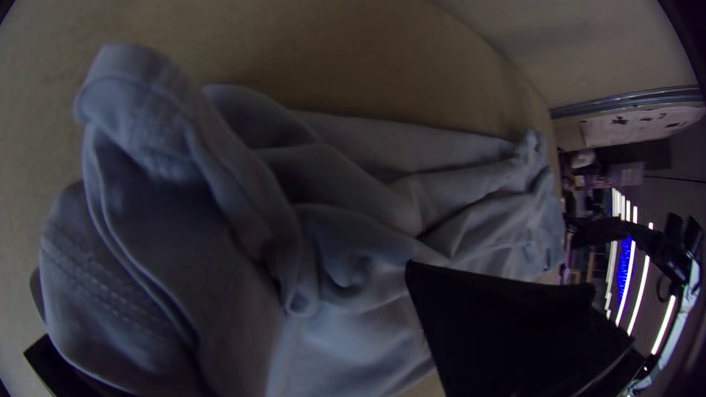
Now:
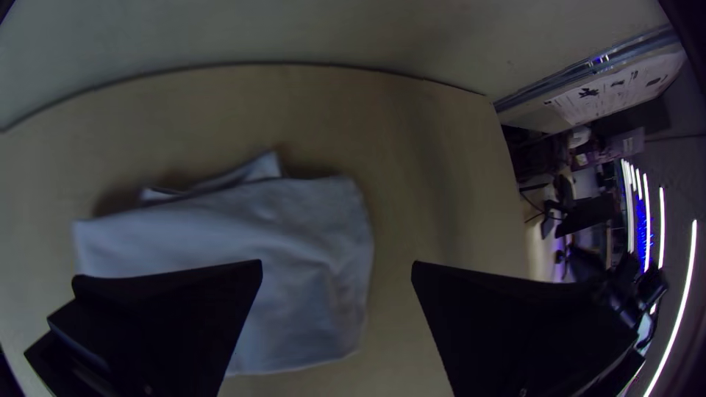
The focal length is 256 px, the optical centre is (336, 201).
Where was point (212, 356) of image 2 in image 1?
on the gripper
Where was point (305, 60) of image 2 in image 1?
[447, 4]
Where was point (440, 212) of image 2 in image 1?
hidden
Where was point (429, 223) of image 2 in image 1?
hidden
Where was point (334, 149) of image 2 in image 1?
[476, 112]
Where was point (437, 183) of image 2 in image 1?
hidden
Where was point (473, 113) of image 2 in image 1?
[537, 115]
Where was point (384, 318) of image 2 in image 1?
hidden
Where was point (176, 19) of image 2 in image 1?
out of view
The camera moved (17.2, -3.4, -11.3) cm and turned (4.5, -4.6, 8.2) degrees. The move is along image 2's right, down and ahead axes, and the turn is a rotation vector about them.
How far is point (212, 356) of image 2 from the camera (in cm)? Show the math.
Match in image 1: it moves with the camera, so can't triangulate
Depth by eye ≈ 6.2 cm
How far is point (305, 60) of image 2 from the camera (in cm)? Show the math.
Match in image 1: (447, 4)
Lens distortion: too large to triangulate
Depth by eye ≈ 34.9 cm
